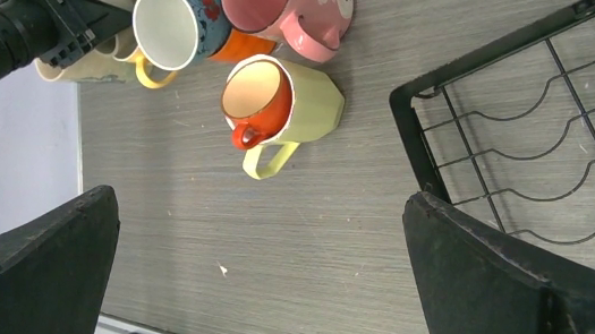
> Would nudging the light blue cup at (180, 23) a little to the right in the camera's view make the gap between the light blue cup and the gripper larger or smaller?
smaller
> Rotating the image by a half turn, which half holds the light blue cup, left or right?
right
